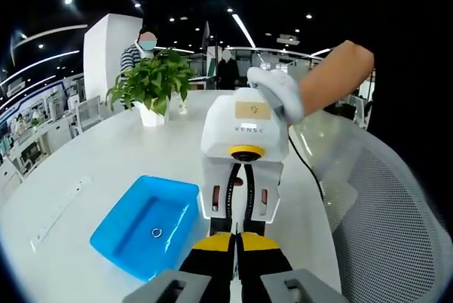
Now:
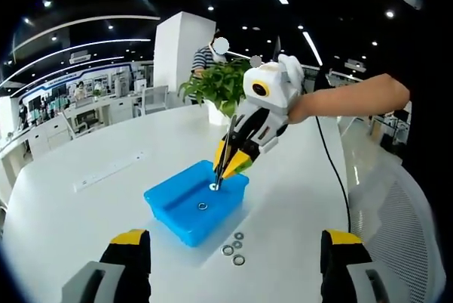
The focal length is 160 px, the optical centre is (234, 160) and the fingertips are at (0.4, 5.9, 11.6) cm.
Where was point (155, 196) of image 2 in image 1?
[102, 238]
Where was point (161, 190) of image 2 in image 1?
[106, 228]
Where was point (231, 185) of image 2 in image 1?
[180, 197]
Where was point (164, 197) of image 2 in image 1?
[112, 236]
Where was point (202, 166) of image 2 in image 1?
[142, 184]
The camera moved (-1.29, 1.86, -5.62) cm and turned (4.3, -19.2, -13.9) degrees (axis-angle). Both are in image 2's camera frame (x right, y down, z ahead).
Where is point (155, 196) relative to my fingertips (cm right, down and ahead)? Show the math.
Match in image 1: (102, 238)
Lens distortion: too large to triangulate
Estimated depth: about 26.0 cm
Right of the camera: about -14.3 cm
Down from the camera: about 6.5 cm
From the fingertips = (right, down, depth) - fingertips = (-14.3, 6.5, 26.0) - (0.4, 5.9, 11.6) = (-14.7, 0.6, 14.4) cm
Between the fingers? no
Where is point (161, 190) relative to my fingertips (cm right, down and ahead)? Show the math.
Match in image 1: (106, 228)
Lens distortion: too large to triangulate
Estimated depth: about 27.0 cm
Right of the camera: about -13.5 cm
Down from the camera: about 5.5 cm
From the fingertips = (right, down, depth) - fingertips = (-13.5, 5.5, 27.0) - (0.4, 5.9, 11.6) = (-13.9, -0.4, 15.4) cm
Between the fingers? no
